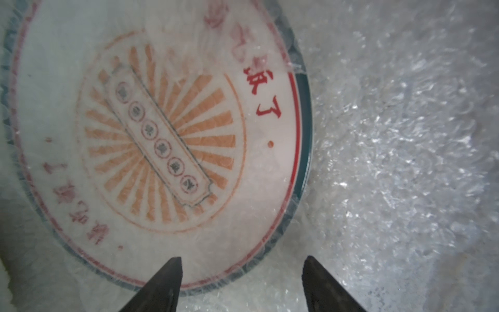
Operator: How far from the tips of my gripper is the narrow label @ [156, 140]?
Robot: 8.0 centimeters
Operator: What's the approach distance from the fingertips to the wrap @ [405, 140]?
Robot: 1.6 centimeters
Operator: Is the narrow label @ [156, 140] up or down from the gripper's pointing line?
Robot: Up
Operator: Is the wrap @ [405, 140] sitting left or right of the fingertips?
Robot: Right
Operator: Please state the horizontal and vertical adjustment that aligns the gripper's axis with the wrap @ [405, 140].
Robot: 7.7 centimeters right and 5.7 centimeters up
